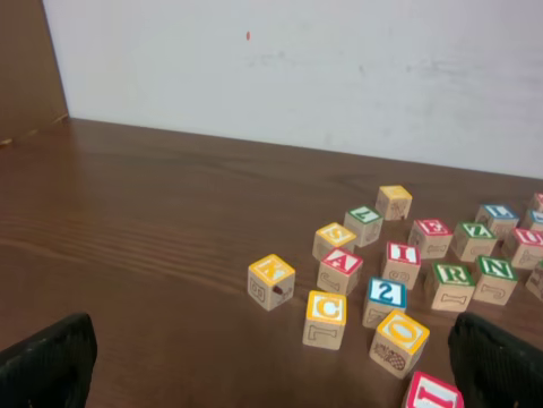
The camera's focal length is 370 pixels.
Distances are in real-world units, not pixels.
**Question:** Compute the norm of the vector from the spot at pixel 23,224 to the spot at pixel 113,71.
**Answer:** 34.5 centimeters.

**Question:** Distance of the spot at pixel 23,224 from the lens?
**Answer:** 39.8 centimeters.

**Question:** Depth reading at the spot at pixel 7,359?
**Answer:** 6.8 centimeters.

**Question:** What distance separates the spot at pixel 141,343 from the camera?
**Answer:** 27.8 centimeters.

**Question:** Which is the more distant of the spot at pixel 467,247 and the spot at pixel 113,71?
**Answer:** The spot at pixel 113,71.

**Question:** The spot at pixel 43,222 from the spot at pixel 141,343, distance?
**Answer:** 21.5 centimeters.

